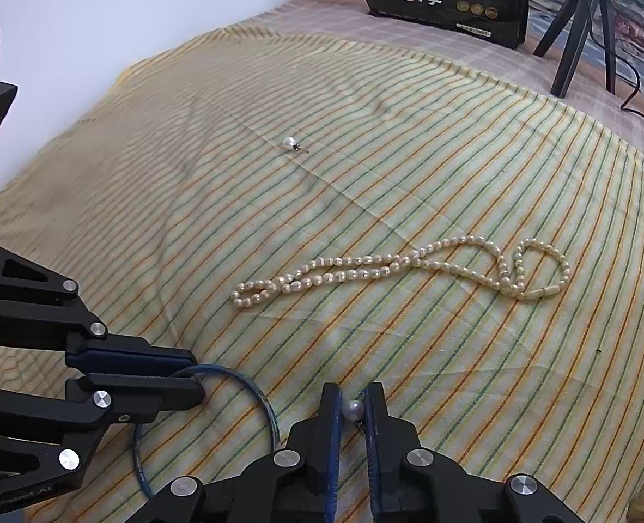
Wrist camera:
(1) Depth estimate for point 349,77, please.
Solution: Looks like 25.6 centimeters.
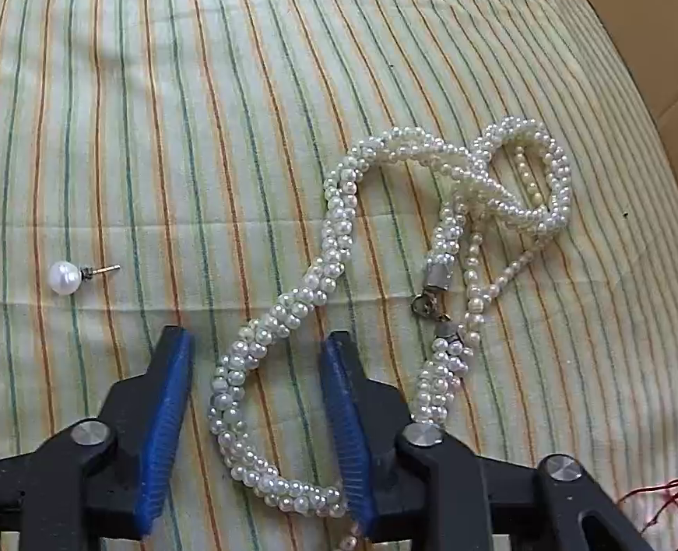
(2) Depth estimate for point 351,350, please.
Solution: Looks like 11.0 centimeters.
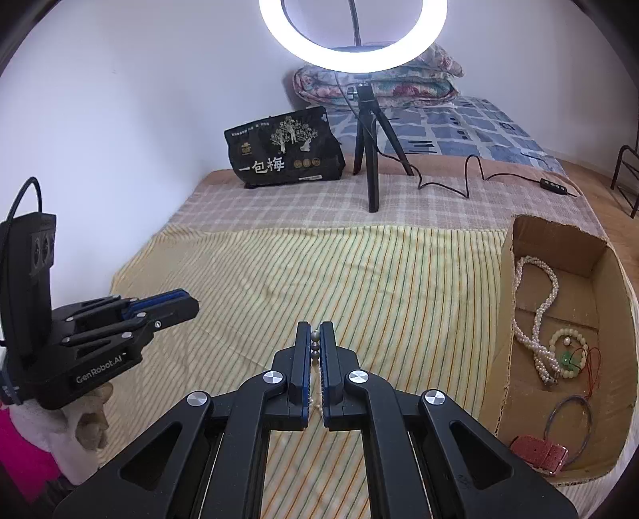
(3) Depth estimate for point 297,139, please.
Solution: Looks like 42.1 centimeters.
